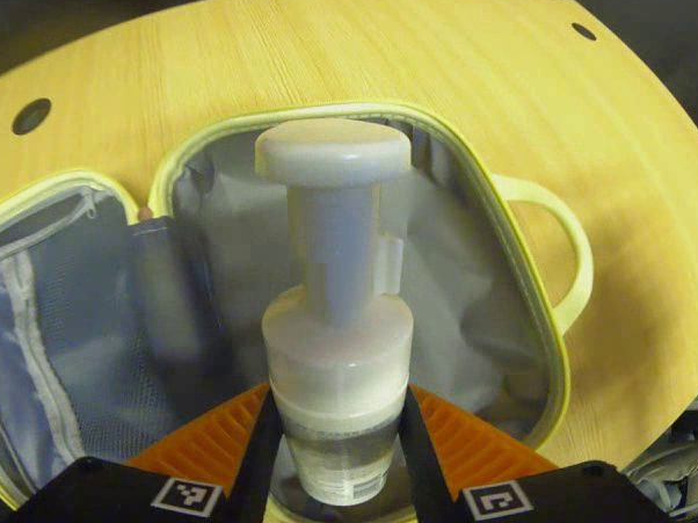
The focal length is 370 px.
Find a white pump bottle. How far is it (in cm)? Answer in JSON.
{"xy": [335, 324], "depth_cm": 10.3}
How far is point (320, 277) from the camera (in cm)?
9.6
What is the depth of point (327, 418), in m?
0.105
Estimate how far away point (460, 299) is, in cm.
27.1
